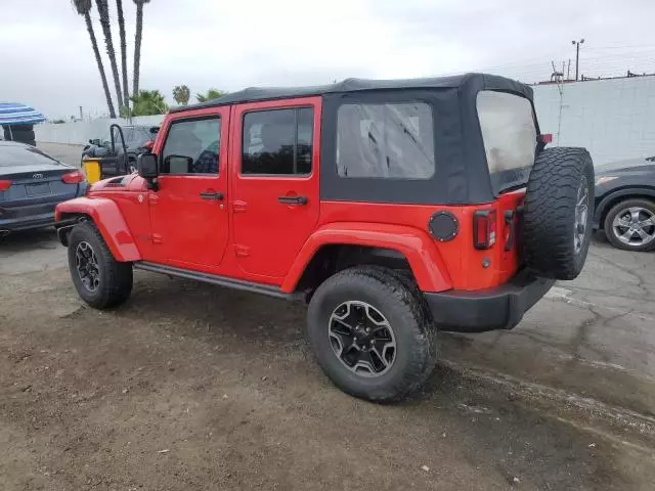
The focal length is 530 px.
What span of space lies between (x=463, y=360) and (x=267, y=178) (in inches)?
73.8

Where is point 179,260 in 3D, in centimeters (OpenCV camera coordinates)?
(-117, 12, 418)

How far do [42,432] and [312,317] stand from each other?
164cm

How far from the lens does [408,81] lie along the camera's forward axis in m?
2.95

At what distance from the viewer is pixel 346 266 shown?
351 centimetres

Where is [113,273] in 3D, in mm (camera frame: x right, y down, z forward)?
(-1864, 245, 4574)

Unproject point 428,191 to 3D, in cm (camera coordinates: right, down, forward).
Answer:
(55, -29, 286)

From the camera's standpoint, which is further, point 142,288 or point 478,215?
point 142,288

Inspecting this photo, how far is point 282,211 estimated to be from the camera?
3418 mm

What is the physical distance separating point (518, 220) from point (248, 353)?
2.12 m

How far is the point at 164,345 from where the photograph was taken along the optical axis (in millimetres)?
4078

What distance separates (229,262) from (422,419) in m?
1.72

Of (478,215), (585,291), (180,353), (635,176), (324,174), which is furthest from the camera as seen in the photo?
(635,176)

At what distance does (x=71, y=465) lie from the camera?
2.62 m

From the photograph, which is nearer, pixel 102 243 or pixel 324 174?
pixel 324 174

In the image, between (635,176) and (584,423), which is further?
(635,176)

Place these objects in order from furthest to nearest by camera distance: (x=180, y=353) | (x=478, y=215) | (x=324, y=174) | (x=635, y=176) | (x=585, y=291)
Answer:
(x=635, y=176) → (x=585, y=291) → (x=180, y=353) → (x=324, y=174) → (x=478, y=215)

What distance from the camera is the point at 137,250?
14.7 ft

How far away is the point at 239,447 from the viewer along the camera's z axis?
2756 millimetres

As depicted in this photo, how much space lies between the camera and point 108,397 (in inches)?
129

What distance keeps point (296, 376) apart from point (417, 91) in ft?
6.46

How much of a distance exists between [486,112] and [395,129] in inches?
21.3

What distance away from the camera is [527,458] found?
8.66 ft
